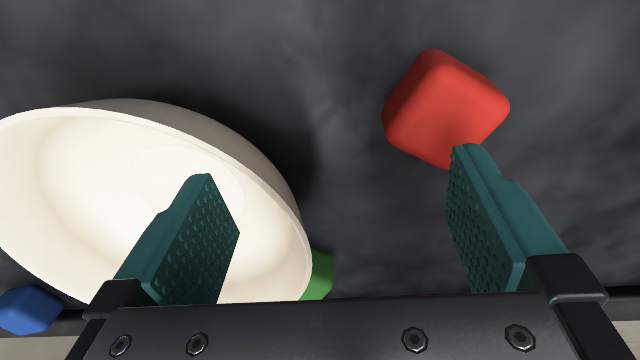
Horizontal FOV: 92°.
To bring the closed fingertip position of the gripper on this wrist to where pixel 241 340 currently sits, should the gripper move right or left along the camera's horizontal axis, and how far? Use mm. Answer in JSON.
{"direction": "left", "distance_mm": 21}

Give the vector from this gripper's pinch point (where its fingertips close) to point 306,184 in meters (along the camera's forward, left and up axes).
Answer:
(0.083, 0.014, 0.003)

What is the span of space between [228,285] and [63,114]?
16.5 centimetres

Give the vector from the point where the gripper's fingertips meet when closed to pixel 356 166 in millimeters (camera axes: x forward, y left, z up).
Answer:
(70, -19, 15)

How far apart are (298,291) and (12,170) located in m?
0.17

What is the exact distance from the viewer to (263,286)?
225mm

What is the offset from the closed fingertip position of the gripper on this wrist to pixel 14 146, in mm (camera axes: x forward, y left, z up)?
(17, 151, 22)

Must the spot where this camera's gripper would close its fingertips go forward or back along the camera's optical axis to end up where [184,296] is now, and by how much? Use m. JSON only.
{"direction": "back", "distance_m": 0.030}

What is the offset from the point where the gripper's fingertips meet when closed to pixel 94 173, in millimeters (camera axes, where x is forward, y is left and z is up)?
(67, 149, 11)

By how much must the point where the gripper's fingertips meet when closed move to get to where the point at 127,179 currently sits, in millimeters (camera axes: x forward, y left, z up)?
(78, 135, 7)

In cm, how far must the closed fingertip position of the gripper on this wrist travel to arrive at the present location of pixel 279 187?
3.1

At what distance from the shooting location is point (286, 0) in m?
0.14

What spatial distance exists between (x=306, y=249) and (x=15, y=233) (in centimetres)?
17.1

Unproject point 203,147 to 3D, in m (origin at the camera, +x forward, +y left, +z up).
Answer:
(0.124, 0.047, 0.013)

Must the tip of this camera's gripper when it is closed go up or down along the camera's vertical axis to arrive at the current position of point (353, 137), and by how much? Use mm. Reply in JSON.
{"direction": "up", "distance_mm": 32}

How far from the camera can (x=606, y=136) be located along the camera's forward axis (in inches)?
7.01

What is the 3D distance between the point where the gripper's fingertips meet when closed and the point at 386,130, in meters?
0.05

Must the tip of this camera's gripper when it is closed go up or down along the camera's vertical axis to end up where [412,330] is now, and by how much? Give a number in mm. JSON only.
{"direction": "down", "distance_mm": 22}

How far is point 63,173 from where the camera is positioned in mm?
189

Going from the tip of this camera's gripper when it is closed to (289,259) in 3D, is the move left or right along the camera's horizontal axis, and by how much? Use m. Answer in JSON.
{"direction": "left", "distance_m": 0.025}
